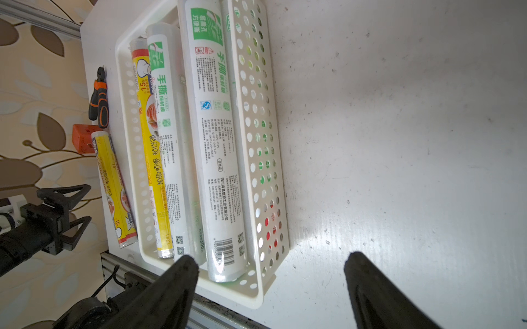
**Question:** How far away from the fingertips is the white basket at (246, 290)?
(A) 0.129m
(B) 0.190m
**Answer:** A

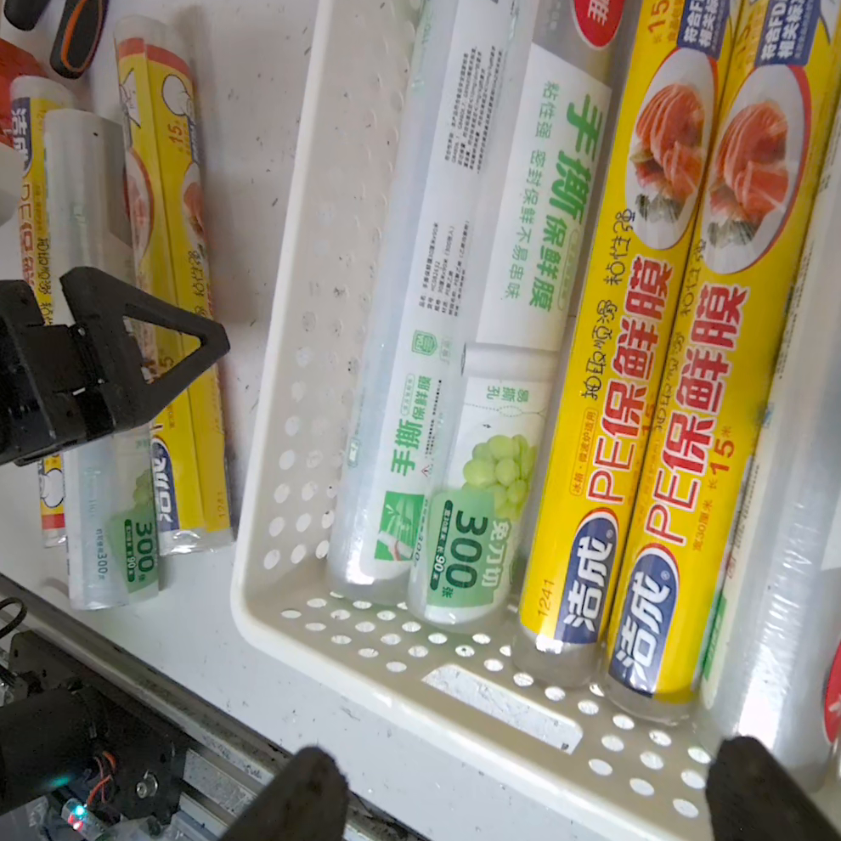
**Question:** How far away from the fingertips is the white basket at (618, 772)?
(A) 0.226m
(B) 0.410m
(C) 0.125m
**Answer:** C

